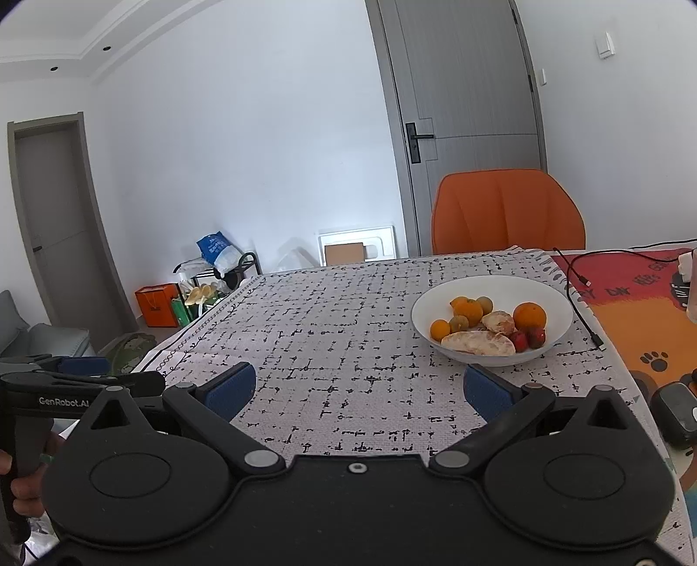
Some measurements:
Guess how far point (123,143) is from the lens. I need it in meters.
Around 1.932 meters.
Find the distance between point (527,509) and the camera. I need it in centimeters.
About 3.9 centimeters.
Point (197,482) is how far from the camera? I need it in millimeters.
Depth: 45 millimeters.
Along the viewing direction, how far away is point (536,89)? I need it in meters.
1.382 meters, roughly.
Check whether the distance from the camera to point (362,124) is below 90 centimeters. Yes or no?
no
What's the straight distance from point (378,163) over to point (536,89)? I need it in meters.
They're about 1.060 meters apart.
